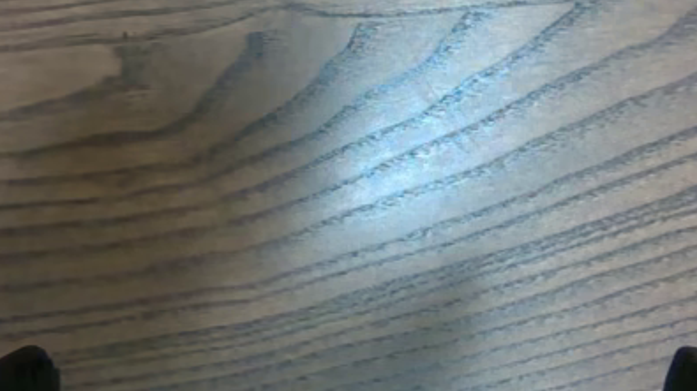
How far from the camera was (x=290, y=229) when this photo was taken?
16.3cm

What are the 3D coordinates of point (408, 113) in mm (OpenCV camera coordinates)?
(17, -24, 164)

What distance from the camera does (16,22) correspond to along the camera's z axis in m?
0.154

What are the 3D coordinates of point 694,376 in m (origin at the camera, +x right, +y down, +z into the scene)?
(0.050, 0.026, 0.083)

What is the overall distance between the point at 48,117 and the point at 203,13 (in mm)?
51

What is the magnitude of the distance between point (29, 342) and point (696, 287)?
196 millimetres

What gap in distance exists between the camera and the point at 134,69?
157 mm

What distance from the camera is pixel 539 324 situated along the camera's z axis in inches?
6.73

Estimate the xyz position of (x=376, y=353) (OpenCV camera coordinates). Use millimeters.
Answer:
(8, 46, 168)

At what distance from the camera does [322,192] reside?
0.163m

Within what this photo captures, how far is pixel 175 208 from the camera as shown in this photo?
0.526 feet

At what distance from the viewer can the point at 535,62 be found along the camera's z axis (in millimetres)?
165

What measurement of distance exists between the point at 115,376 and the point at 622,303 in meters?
0.149

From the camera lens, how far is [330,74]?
161 mm

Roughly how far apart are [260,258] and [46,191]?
61 millimetres

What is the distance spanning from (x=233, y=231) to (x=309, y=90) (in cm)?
4.5

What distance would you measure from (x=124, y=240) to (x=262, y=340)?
48mm

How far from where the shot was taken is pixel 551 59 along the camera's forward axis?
166 mm
